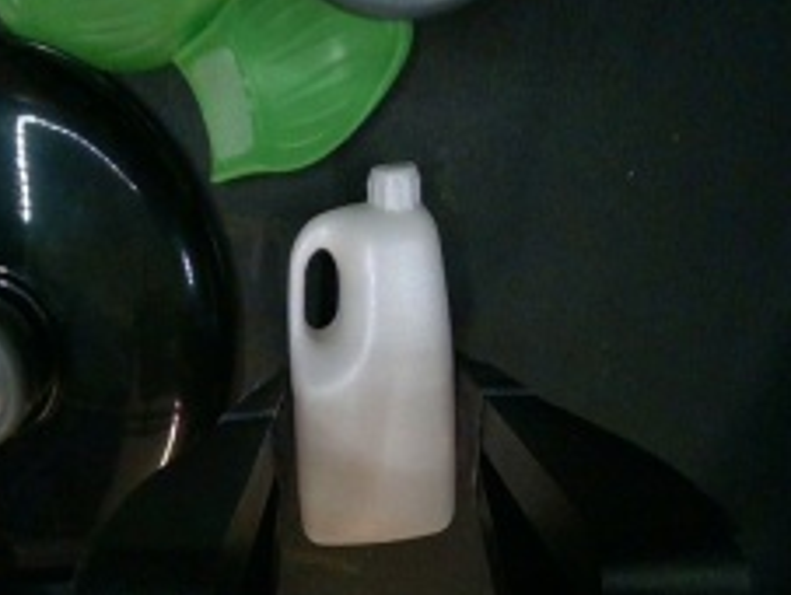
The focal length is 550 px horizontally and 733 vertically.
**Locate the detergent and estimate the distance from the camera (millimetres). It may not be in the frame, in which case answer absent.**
[376, 369], 129 mm

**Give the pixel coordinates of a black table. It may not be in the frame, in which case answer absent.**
[649, 194]

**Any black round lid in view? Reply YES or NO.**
YES

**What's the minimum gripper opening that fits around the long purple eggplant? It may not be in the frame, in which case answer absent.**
absent

